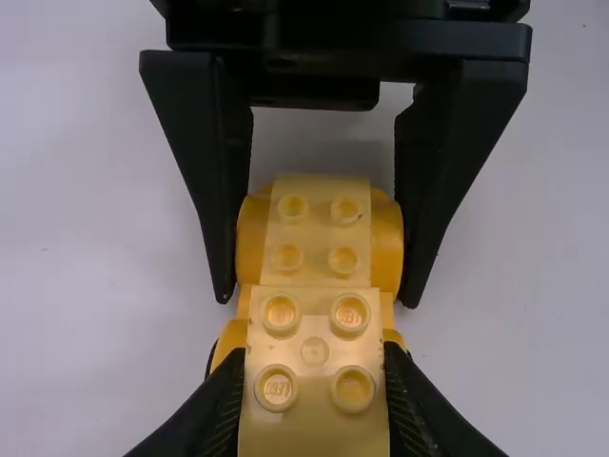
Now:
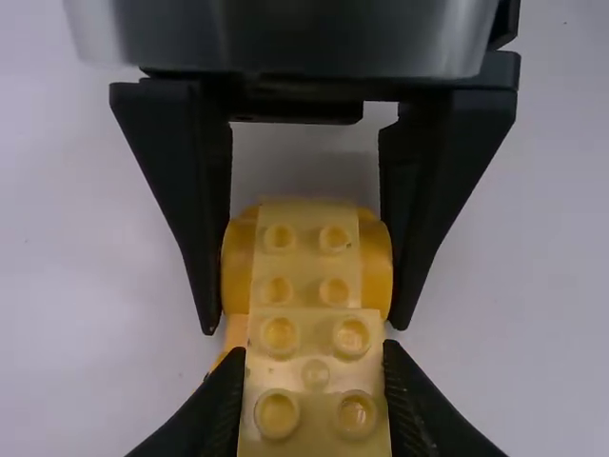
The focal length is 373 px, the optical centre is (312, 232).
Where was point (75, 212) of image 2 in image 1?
[98, 219]
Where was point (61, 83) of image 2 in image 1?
[83, 91]
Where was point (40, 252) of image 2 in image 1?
[64, 259]
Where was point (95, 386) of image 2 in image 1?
[120, 395]
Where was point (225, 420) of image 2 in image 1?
on the gripper
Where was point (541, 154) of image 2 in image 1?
[569, 160]
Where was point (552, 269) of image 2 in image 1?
[584, 278]
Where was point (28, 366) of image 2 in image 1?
[53, 374]
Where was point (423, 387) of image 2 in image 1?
on the gripper
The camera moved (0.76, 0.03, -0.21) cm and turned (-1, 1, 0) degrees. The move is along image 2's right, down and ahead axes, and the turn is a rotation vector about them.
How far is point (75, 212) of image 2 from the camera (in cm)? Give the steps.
In image 1: (98, 219)
Lens distortion: small
Without the rotation = (98, 219) rotated by (1, -1, 0) degrees = (89, 212)
Parallax in x = 89 - 75 = 14 px
Pixels from centre = 89 - 312 = -223 px
Depth = (focal length * move right - pixels from centre * move ahead) / parallax = (373 * 0.76 - (-223) * (-0.21)) / 14 = (283.48 - 46.83) / 14 = 236.65 / 14 = 16.9 cm
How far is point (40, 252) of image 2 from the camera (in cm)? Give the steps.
In image 1: (64, 259)
Lens distortion: small
Without the rotation = (64, 259) rotated by (1, -1, 0) degrees = (55, 253)
Parallax in x = 55 - 40 = 15 px
Pixels from centre = 55 - 312 = -257 px
Depth = (focal length * move right - pixels from centre * move ahead) / parallax = (373 * 0.76 - (-257) * (-0.21)) / 15 = (283.48 - 53.97) / 15 = 229.51 / 15 = 15.3 cm
